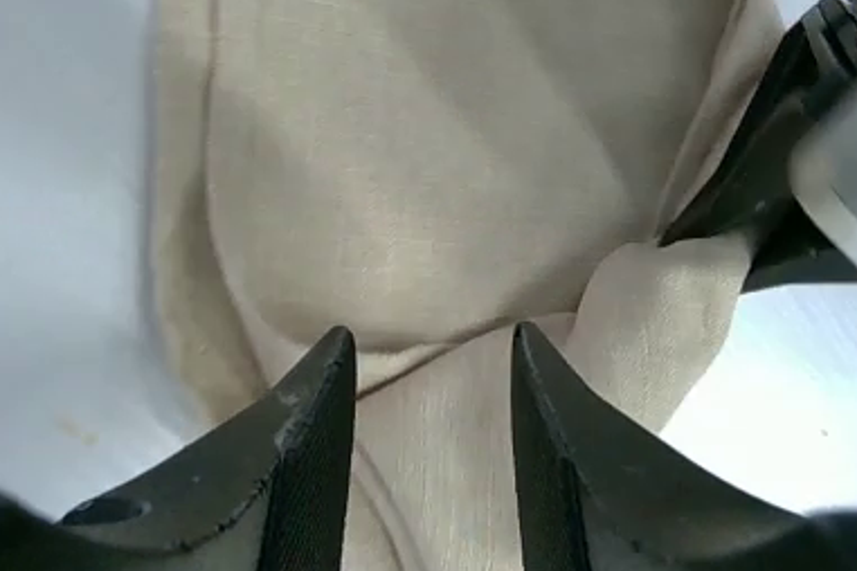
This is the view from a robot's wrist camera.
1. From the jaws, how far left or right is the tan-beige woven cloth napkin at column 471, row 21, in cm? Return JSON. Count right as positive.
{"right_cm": 1.2}
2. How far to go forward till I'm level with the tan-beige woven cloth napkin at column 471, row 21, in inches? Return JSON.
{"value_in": 4.8}
